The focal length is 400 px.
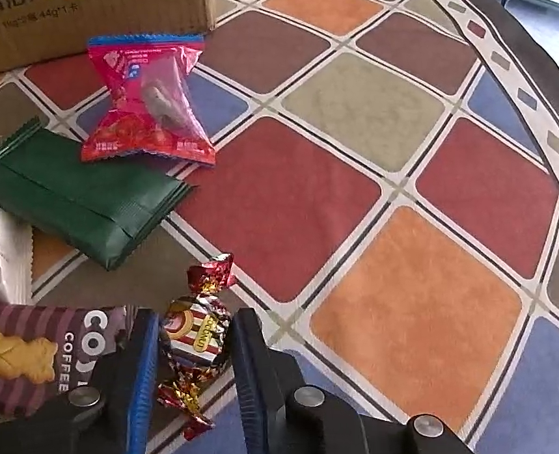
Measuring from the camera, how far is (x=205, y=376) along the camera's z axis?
112 mm

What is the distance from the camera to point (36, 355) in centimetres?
11.1

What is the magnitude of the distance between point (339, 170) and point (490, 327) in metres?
0.090

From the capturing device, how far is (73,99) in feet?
0.626

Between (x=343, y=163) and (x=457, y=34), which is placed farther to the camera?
(x=457, y=34)

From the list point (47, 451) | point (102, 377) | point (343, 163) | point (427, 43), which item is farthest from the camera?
point (427, 43)

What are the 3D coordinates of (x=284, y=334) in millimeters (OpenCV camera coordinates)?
(3, 36, 131)

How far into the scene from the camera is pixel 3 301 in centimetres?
12.1

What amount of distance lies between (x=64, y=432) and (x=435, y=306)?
124mm

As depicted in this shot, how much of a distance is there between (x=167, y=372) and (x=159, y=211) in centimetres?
6.1

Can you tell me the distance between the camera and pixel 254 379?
0.291 ft

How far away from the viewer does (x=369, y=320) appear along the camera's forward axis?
0.135 metres

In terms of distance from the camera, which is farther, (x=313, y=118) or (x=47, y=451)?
(x=313, y=118)

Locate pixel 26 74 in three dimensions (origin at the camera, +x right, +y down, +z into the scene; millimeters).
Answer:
(-157, -99, 205)

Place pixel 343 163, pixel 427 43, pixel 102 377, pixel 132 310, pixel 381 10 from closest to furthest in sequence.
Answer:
pixel 102 377 → pixel 132 310 → pixel 343 163 → pixel 427 43 → pixel 381 10

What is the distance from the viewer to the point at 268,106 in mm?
189

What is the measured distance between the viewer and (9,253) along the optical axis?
0.126 metres

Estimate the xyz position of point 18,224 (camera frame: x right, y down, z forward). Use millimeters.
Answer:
(-102, 0, 135)

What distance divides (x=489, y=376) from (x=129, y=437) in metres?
0.120

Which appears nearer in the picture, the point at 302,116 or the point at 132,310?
the point at 132,310

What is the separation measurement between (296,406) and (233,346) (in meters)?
0.037

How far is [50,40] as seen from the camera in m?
0.195

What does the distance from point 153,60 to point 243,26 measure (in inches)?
3.71
